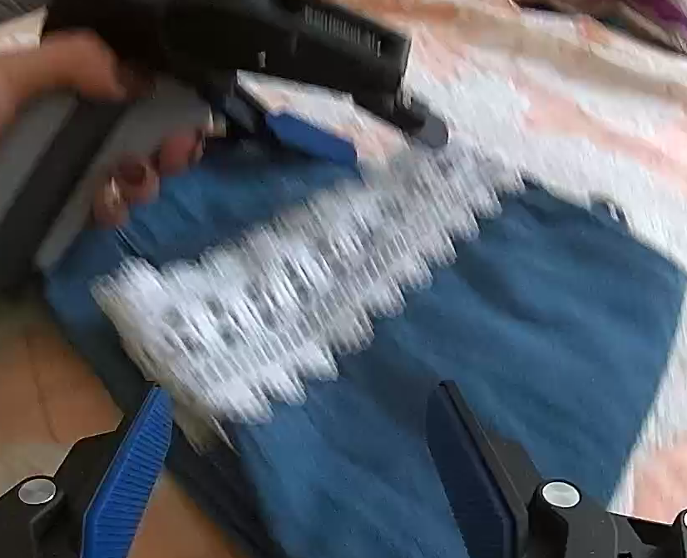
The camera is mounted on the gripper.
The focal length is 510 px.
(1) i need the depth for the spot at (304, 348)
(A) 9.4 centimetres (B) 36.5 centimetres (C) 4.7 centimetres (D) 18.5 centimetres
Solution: (D) 18.5 centimetres
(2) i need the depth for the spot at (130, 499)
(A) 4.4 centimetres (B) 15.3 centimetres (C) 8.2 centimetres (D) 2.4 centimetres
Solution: (C) 8.2 centimetres
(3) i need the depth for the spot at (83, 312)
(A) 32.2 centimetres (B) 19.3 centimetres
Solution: (B) 19.3 centimetres
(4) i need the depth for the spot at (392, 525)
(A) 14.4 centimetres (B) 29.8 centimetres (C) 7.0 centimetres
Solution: (A) 14.4 centimetres
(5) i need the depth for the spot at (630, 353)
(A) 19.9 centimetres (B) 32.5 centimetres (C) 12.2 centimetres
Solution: (A) 19.9 centimetres
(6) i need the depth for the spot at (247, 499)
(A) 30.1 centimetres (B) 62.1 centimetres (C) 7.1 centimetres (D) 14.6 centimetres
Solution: (D) 14.6 centimetres
